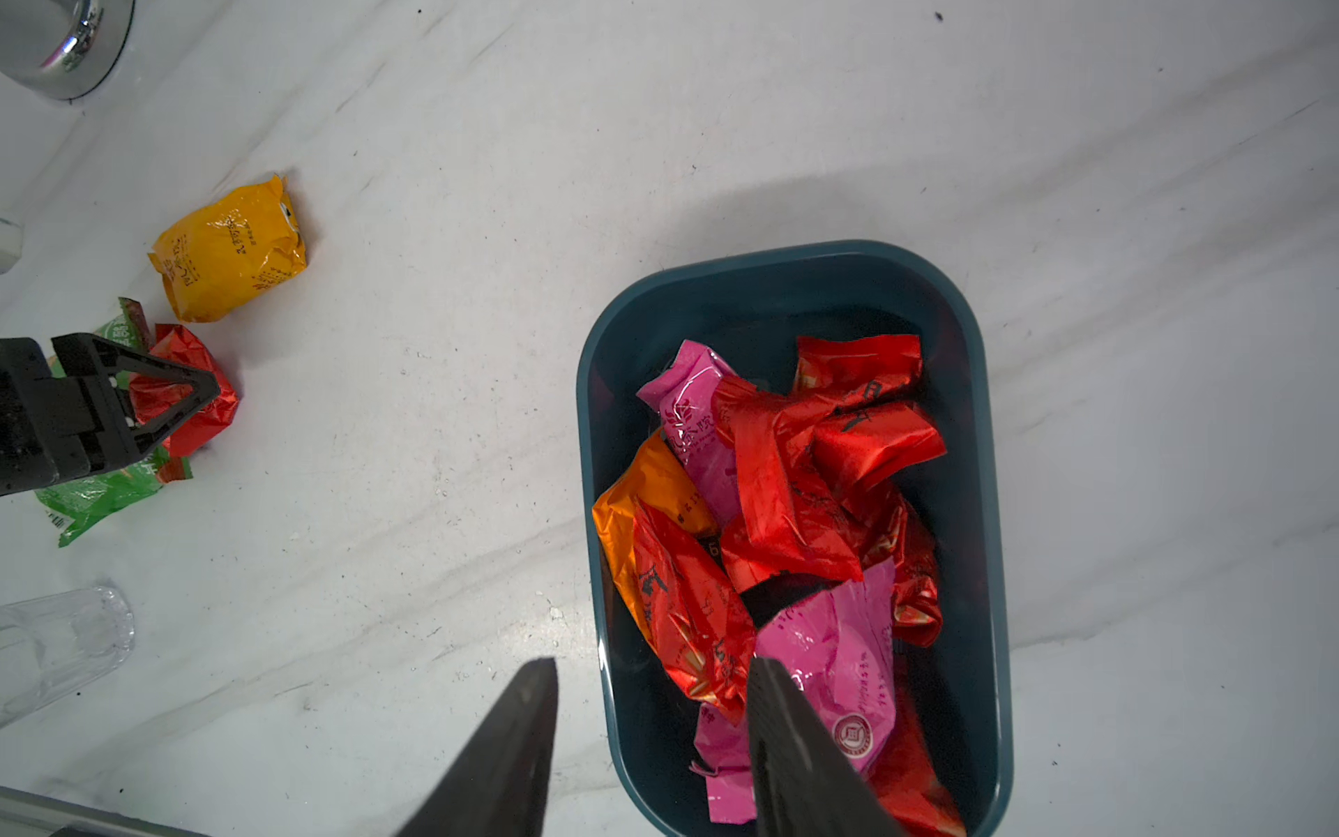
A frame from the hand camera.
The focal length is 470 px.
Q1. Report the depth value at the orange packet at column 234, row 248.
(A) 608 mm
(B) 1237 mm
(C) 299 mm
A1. C

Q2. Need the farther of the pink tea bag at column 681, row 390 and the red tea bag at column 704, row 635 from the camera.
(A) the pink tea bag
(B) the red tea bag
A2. A

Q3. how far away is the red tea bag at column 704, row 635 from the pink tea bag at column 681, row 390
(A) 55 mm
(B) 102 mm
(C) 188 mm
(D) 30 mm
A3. B

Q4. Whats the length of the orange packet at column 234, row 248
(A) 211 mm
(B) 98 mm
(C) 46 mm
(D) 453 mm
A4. B

